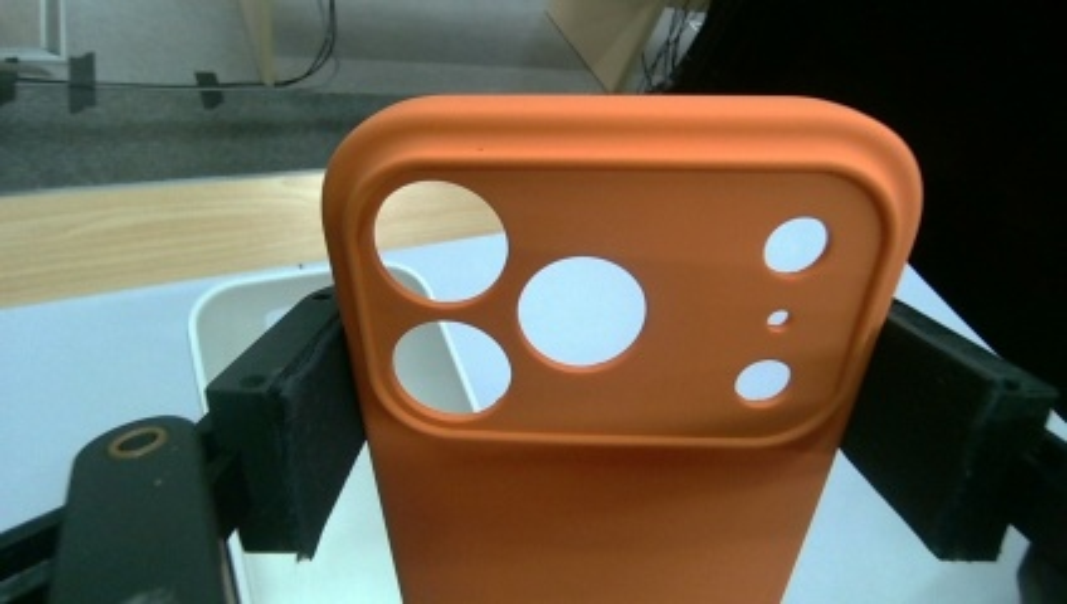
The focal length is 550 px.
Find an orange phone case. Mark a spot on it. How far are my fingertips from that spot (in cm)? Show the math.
Where the fingertips would meet: pixel (582, 311), depth ~ 11.2 cm
Orange phone case: pixel (625, 489), depth ~ 8.9 cm
Forward = object depth - fingertip depth = 8.9 - 11.2 = -2.3 cm
Right of the fingertips ~ 0.5 cm
Down from the fingertips ~ 2.9 cm
Straight-line distance = sqrt(forward**2 + right**2 + down**2) = sqrt((-2.3)**2 + 0.5**2 + 2.9**2) = 3.7 cm
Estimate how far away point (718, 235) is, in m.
0.070
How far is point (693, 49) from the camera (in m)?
1.431
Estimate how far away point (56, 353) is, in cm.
28.4
